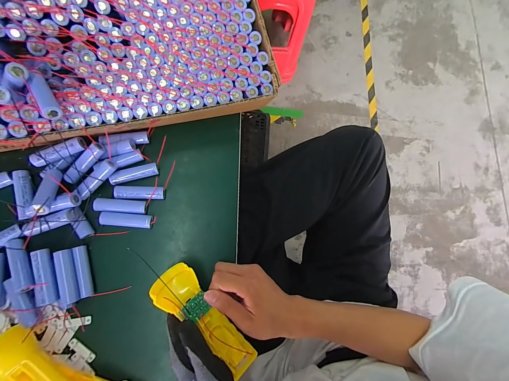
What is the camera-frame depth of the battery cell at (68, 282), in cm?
29.5
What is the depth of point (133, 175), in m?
0.346
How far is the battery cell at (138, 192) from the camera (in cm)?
35.2
